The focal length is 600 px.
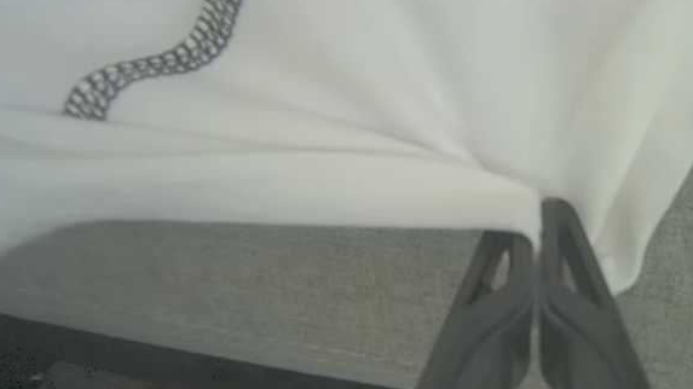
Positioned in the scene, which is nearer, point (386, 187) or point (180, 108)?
point (386, 187)

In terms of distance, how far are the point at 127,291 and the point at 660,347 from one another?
5.27 inches

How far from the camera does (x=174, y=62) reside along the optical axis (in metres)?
0.134

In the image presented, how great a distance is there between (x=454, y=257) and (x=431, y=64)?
1.83 inches

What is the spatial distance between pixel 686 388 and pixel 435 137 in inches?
3.00

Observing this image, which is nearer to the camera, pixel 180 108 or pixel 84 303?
pixel 180 108

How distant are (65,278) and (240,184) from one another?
7.9cm

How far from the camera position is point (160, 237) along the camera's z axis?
0.167 meters

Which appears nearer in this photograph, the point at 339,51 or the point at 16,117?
the point at 339,51

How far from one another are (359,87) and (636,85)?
0.173 feet

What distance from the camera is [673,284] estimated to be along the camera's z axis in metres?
0.111

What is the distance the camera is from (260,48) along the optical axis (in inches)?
4.95

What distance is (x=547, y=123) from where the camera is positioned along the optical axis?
0.104 m

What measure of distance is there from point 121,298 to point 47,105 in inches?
2.16

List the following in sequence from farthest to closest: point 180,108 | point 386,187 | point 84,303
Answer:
1. point 84,303
2. point 180,108
3. point 386,187

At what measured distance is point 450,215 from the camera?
0.355 ft

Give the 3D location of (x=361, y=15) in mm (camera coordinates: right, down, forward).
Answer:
(3, -34, 116)

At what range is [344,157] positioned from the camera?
119mm

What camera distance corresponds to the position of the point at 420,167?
0.112 m

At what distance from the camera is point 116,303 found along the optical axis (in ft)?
0.583

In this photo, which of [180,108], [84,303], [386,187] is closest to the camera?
[386,187]

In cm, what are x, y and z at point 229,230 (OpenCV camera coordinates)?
(-2.7, 0.8, 15.8)

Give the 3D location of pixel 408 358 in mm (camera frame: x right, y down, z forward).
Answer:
(15, 39, 146)
